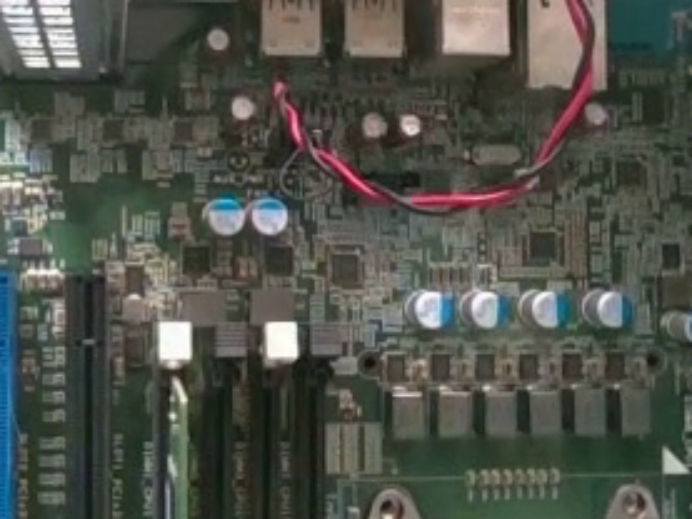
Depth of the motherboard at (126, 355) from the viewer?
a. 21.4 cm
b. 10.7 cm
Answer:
a. 21.4 cm
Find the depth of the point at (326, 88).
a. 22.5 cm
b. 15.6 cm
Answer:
a. 22.5 cm
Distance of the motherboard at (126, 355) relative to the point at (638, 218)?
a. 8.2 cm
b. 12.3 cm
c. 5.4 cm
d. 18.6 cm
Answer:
b. 12.3 cm
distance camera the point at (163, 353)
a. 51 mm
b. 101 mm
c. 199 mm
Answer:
c. 199 mm
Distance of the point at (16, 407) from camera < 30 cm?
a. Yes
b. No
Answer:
a. Yes
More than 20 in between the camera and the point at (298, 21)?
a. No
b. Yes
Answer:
a. No
